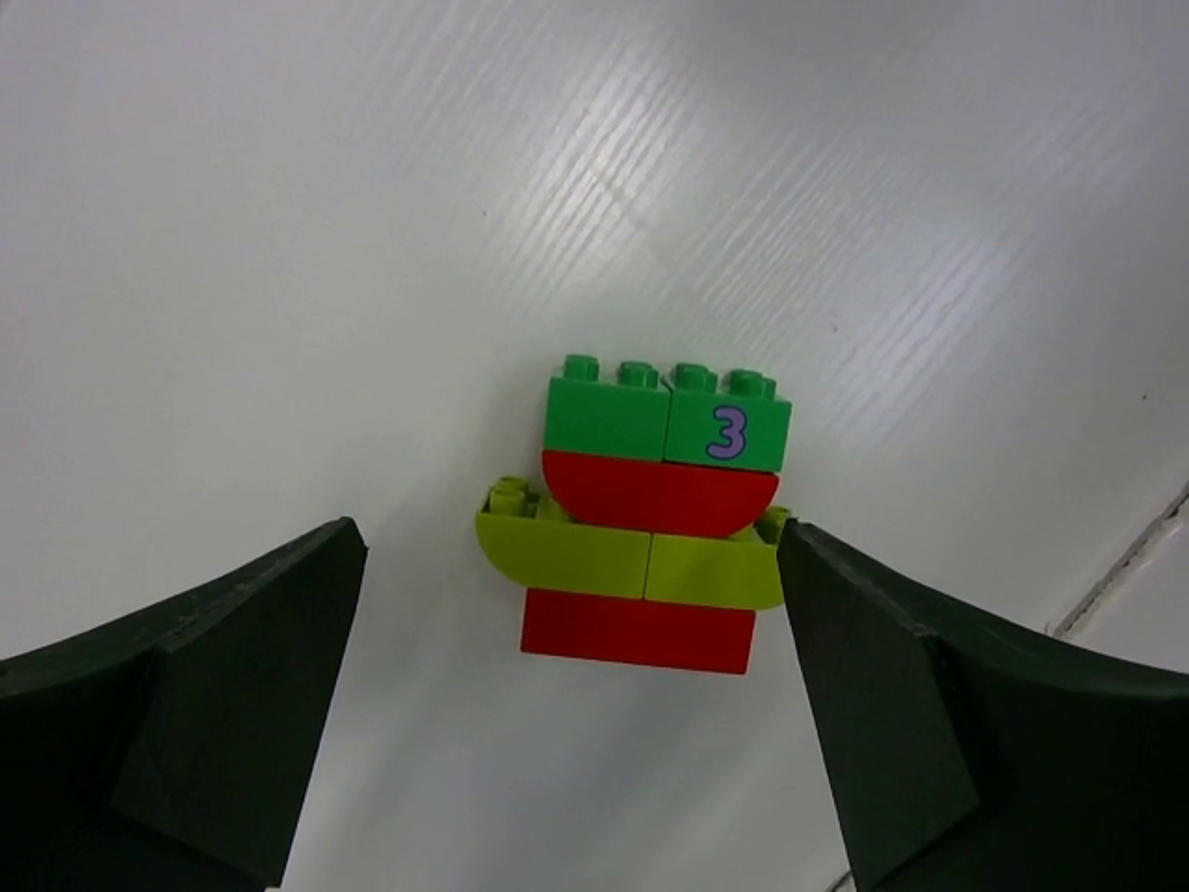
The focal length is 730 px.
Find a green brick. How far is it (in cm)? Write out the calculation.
Position in the image: (597, 417)
Edges: (549, 400), (667, 414)
Apparent span = sqrt((667 - 549)^2 + (414 - 400)^2) = 119 px
Actual span ≈ 3.1 cm
Distance = focal length * actual span / apparent span = 730 * 3.1 / 119 = 19.0 cm
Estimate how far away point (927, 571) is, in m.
0.230
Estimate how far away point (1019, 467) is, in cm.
22.5
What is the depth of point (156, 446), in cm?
21.8
